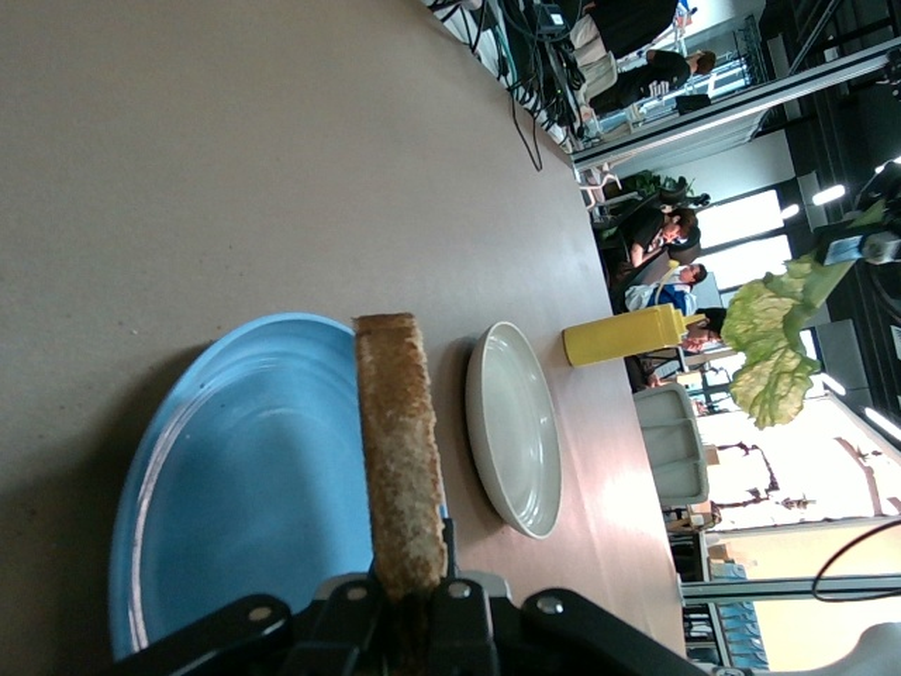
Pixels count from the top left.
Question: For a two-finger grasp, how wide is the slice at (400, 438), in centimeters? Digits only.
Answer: 1.7

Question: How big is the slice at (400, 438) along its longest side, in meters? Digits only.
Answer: 0.065

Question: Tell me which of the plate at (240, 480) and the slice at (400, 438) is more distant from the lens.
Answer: plate

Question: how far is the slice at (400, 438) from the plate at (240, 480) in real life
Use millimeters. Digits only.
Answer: 124

